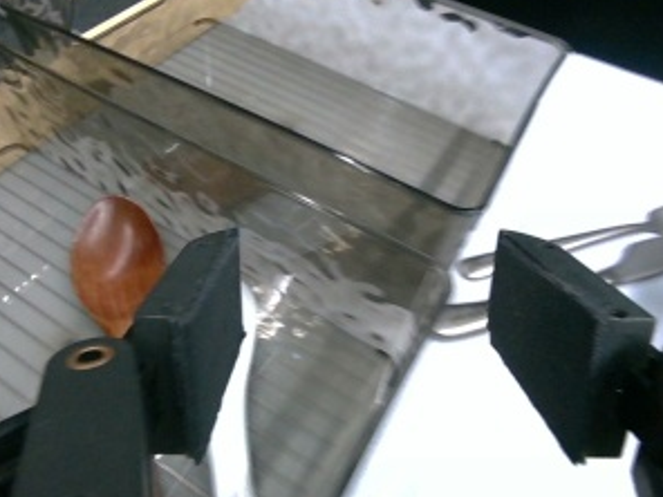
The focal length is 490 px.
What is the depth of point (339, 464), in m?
0.194
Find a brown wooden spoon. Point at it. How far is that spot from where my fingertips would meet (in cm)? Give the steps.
Where the fingertips would meet: pixel (369, 262), depth ≈ 11.2 cm
Brown wooden spoon: pixel (117, 256), depth ≈ 21.6 cm
Ahead = object depth − fingertip depth = 21.6 − 11.2 = 10.4 cm
Right of the fingertips ≈ -10.2 cm
Down from the fingertips ≈ 0.4 cm
Distance = √(ahead² + right² + down²) = √(10.4² + (-10.2)² + 0.4²) = 14.6 cm
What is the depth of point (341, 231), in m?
0.180
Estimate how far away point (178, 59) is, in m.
0.351
